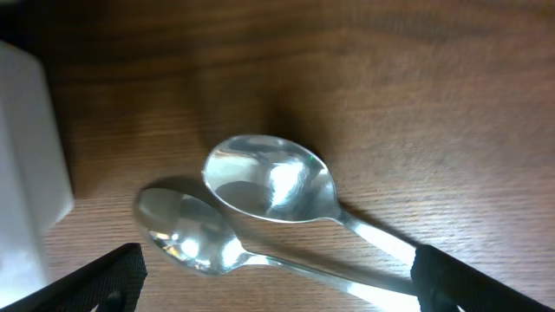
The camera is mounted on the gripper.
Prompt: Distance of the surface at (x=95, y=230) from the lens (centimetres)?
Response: about 15.7 centimetres

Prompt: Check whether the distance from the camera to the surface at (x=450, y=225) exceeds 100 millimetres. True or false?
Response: true

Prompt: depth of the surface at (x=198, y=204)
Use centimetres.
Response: about 14.6 centimetres

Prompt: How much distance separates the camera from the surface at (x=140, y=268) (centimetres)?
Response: about 9.4 centimetres

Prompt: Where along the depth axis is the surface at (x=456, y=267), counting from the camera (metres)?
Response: about 0.074 metres

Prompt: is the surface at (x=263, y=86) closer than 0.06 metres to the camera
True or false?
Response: false

